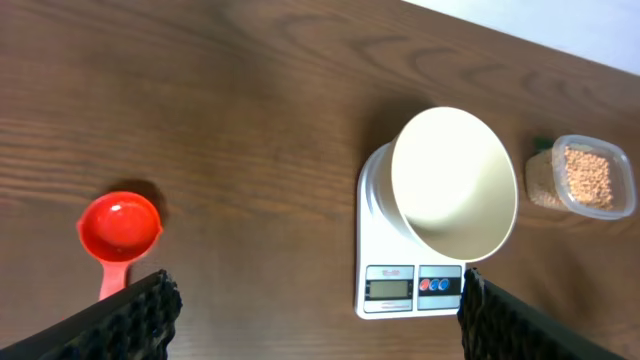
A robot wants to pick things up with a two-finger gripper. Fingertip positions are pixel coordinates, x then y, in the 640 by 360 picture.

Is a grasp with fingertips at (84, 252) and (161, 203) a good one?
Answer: Yes

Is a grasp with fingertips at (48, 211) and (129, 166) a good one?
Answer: No

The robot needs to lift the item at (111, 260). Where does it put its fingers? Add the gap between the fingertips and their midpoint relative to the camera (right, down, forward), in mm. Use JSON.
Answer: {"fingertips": [[101, 274], [145, 187]], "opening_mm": 87, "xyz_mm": [-188, 46, 307]}

